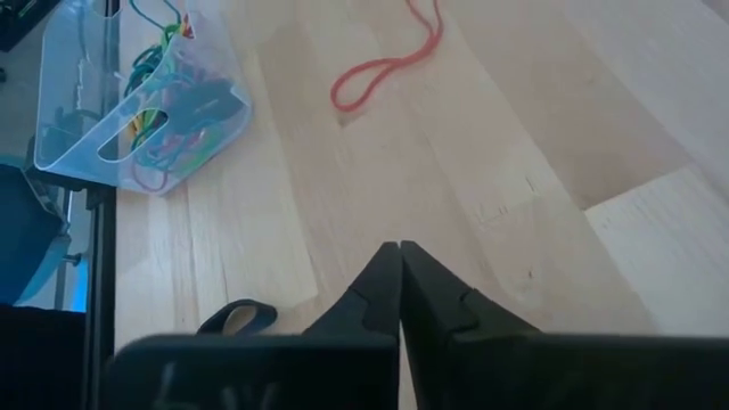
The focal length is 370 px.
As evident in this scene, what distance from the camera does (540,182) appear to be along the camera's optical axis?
0.177 metres

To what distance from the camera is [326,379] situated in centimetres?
3.4

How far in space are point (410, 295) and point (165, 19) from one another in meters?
0.464

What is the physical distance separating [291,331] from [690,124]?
218 mm

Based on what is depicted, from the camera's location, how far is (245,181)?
0.270m

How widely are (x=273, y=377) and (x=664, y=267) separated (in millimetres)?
170

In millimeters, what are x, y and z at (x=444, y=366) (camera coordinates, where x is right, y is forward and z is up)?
(15, 67, -29)

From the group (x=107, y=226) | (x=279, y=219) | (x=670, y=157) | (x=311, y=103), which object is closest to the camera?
(x=670, y=157)

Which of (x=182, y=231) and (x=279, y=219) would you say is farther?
(x=182, y=231)

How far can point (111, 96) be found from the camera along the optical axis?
0.407 m

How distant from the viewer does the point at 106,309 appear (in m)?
0.296

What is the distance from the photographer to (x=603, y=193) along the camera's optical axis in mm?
163

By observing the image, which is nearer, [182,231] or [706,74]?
[706,74]

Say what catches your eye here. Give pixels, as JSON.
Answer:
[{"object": "red band", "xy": [386, 68]}, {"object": "dark band", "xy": [236, 317]}]

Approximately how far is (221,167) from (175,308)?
10.8 cm

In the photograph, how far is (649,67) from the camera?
0.171m

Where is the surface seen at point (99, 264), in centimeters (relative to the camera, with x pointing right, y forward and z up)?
(-22.6, 31.6, -5.2)

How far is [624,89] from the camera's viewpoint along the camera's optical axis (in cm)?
17.3
